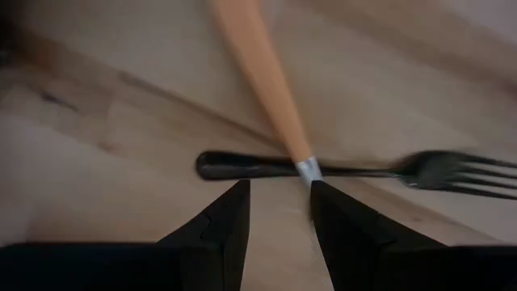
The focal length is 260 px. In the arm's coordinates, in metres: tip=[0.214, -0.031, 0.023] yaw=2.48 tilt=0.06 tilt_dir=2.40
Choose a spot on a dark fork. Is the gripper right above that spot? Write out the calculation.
Dark fork: at (433, 170)
Going straight down, the gripper lands at: (274, 157)
Offset right in the picture: about 0.090 m
Offset up in the picture: about -0.007 m
Picture right, in the arm's axes = (cos(yaw), sin(yaw)) = (cos(2.48), sin(2.48)) = (-0.789, 0.614)
Picture up, in the arm's axes = (-sin(yaw), cos(yaw)) = (-0.614, -0.789)
Move = offset right * picture right + offset up * picture up = 0.090 * (-0.789, 0.614) + (-0.007) * (-0.614, -0.789) = (-0.067, 0.061) m
Goal = tip + move = (0.214, -0.031) + (-0.067, 0.061) = (0.147, 0.030) m
Length of the move = sqrt((-0.067)^2 + 0.061^2) = 0.091 m
Lined up (within 0.02 m)? 0.091 >= 0.02, so no
